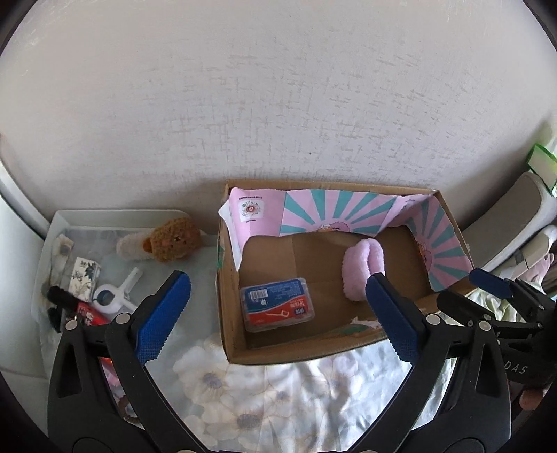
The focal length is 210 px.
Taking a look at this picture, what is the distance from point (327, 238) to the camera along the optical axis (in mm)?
270

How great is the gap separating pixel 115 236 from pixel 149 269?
0.079 meters

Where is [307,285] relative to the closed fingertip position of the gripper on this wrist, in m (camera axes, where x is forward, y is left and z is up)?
(0.094, -0.032, -0.039)

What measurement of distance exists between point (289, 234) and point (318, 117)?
0.148m

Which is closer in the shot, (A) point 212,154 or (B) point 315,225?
(A) point 212,154

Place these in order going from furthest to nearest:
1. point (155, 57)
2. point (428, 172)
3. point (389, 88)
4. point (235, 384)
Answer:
point (428, 172), point (235, 384), point (389, 88), point (155, 57)

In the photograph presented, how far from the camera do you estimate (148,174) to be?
7.50 inches

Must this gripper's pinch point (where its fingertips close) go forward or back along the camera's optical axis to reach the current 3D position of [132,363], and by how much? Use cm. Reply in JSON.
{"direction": "back", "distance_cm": 8.9}

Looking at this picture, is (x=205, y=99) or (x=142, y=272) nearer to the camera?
(x=205, y=99)

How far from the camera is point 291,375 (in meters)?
0.183

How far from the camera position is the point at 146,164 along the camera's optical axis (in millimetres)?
180

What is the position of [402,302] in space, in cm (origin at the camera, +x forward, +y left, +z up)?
(7.5, -5.4, -3.6)

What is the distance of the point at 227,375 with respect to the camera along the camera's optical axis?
0.562 ft

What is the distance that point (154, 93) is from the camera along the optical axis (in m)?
0.123

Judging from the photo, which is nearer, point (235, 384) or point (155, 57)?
point (155, 57)

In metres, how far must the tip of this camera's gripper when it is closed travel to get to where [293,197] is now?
0.107

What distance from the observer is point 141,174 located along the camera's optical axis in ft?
0.617

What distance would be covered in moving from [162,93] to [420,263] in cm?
36.8

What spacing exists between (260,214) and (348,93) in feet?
0.495

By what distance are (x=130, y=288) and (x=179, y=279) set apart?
182 mm

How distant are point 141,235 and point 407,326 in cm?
27.9

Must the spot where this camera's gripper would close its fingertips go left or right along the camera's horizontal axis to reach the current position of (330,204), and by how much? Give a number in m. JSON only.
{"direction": "right", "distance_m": 0.058}

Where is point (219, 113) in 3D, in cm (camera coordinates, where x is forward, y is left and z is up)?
(15.0, 4.6, 8.2)

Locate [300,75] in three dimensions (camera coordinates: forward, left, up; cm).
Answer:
(12.9, -1.6, 10.2)

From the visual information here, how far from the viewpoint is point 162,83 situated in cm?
11.8

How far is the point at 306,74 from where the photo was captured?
12.8 centimetres

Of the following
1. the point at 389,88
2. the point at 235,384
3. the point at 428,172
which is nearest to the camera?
the point at 389,88
